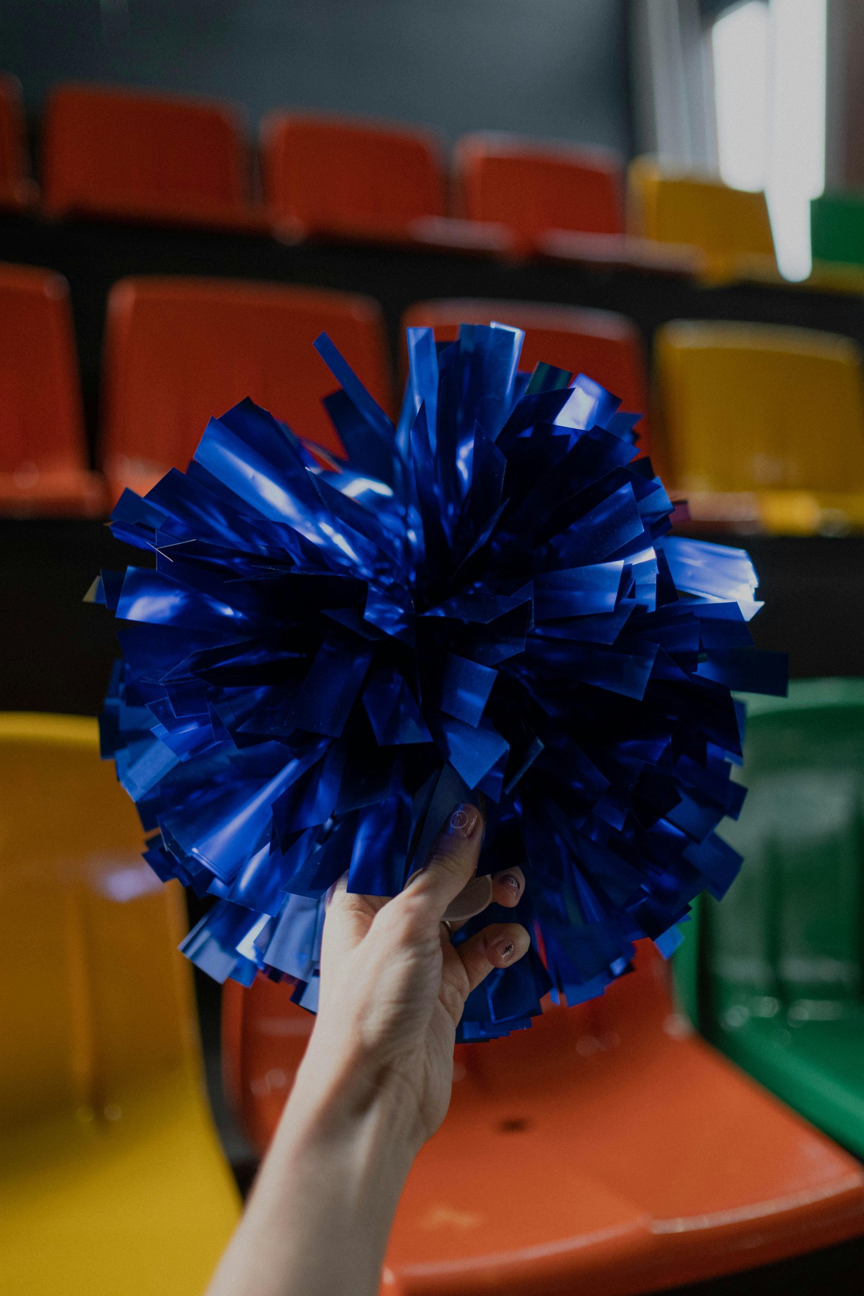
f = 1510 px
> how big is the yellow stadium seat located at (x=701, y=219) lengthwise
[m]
0.45 m.
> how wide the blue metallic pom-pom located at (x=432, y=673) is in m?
0.32 m.
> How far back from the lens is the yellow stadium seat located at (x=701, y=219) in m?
3.93 m.
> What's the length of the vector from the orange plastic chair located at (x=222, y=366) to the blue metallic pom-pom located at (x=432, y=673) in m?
1.66 m.
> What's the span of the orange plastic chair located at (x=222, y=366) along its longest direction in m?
0.42 m.
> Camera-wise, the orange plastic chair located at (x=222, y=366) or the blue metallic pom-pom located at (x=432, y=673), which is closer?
The blue metallic pom-pom.
